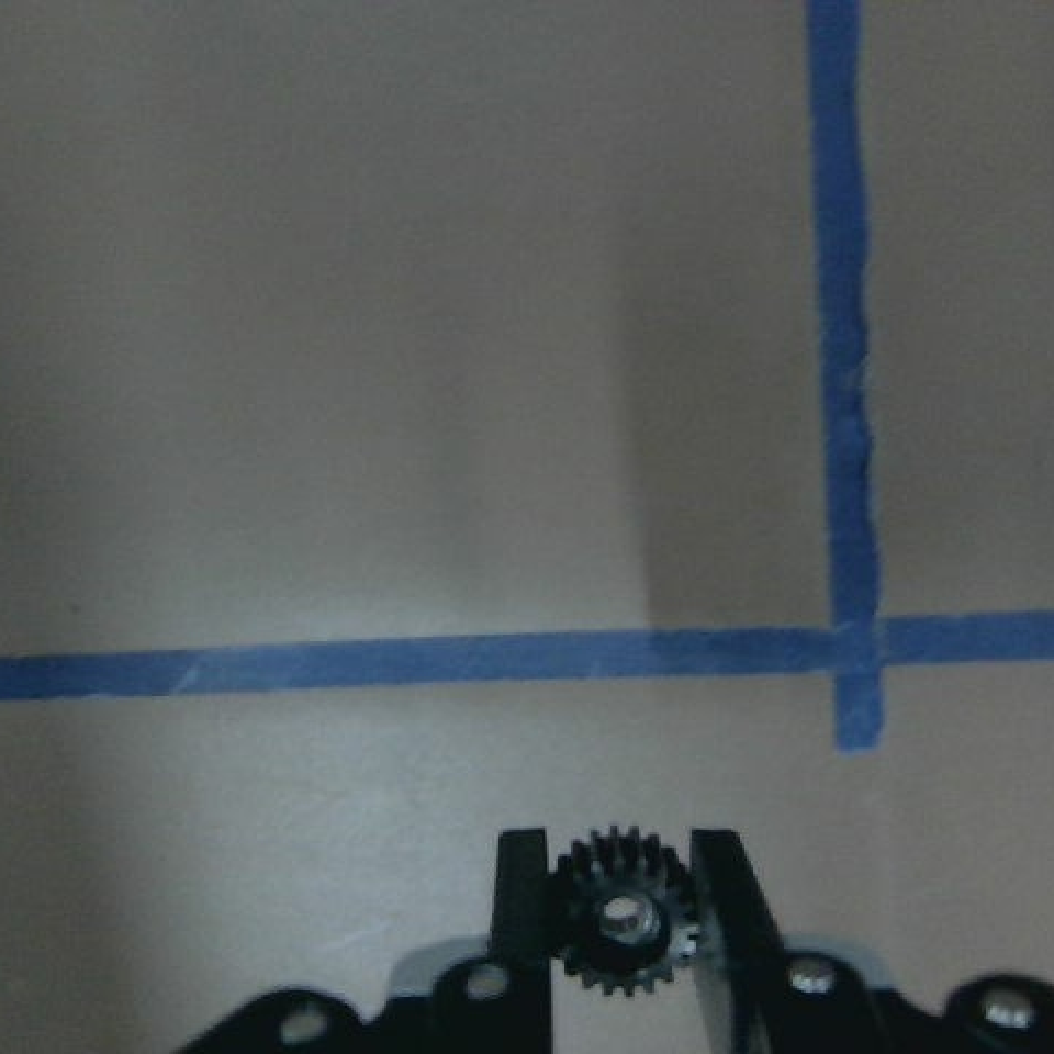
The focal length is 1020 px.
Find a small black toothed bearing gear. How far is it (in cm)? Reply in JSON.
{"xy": [622, 890], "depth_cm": 14.1}
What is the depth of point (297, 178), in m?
0.202
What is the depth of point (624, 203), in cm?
19.6
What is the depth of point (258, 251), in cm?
20.5
